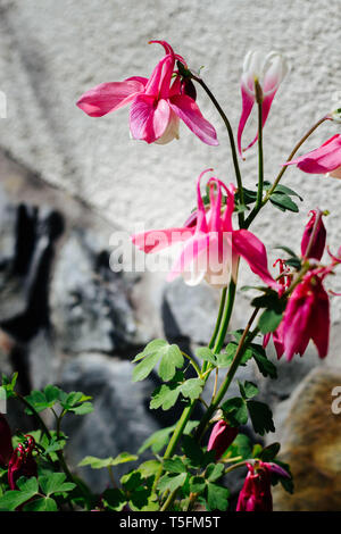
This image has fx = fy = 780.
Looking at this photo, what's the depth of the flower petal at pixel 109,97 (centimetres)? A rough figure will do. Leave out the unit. 35
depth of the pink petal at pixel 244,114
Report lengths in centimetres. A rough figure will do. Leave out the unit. 34
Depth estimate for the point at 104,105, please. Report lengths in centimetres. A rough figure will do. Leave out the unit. 35
